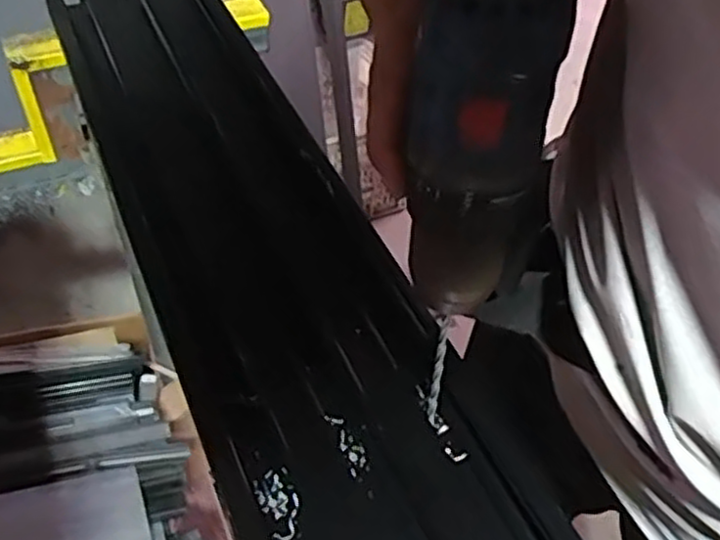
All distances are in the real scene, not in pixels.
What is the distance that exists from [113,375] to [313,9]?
820mm

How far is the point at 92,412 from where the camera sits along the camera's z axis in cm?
82.7

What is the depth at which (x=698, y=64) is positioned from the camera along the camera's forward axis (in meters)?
0.227

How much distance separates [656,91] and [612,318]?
0.329ft

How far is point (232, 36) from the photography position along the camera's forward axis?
24.93 inches

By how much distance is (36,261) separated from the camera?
1.703 meters

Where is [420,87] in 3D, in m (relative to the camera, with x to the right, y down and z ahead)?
(0.022, -0.068, 0.268)

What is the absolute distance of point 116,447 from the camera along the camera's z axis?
797mm

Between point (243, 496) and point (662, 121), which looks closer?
point (662, 121)

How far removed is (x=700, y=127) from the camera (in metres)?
0.232

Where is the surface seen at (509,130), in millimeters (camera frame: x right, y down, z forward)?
(54, -51, 264)

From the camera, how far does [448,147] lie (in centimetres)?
27.2

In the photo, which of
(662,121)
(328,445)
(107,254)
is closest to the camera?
(662,121)

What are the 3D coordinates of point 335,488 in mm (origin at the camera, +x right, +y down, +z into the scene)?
(-12, 107, 354)

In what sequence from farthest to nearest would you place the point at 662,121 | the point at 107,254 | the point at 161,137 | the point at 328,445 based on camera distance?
the point at 107,254, the point at 161,137, the point at 328,445, the point at 662,121

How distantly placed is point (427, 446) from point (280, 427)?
0.077m

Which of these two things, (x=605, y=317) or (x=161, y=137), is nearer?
(x=605, y=317)

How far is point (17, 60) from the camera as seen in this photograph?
591mm

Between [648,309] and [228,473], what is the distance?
20.9 centimetres

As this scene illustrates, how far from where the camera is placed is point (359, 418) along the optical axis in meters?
0.379

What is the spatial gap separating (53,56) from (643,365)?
1.740 ft

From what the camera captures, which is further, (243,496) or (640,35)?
(243,496)

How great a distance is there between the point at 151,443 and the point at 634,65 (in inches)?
27.33
